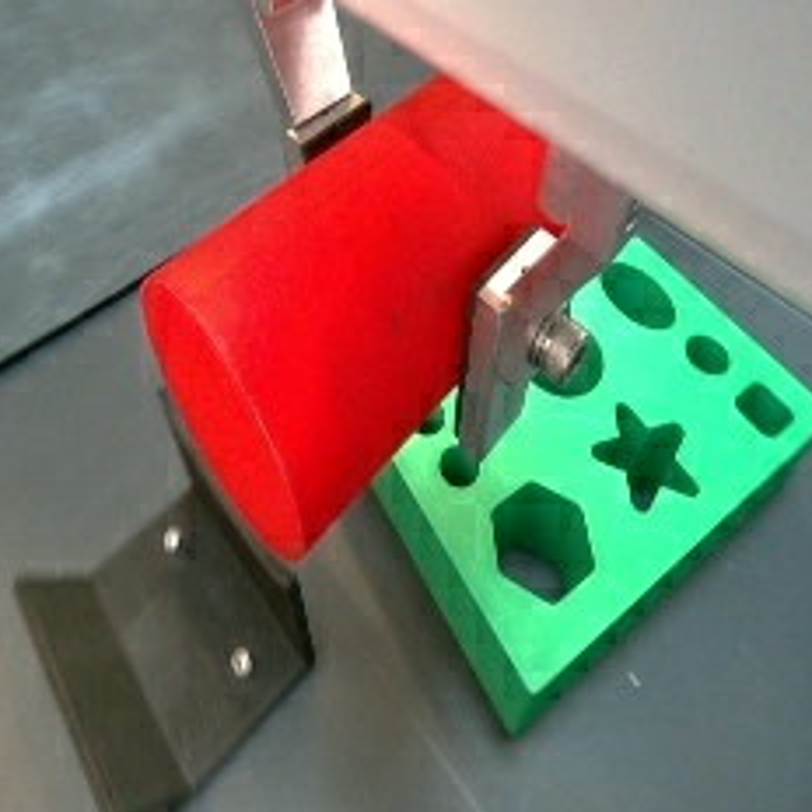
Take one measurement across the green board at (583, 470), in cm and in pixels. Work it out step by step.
Real span ≈ 23.2 cm
Edges: (443, 604), (734, 327)
Apparent span = √((734 − 443)² + (604 − 327)²) = 402 px
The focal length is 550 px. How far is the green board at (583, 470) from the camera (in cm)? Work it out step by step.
Distance from the camera = focal length × real span ÷ apparent span = 550 × 23.2 ÷ 402 = 31.7 cm
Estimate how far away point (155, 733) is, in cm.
27.3
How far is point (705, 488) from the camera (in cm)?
28.9
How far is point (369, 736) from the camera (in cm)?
28.1
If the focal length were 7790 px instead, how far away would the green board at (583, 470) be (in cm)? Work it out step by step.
Distance from the camera = focal length × real span ÷ apparent span = 7790 × 23.2 ÷ 402 = 449.6 cm
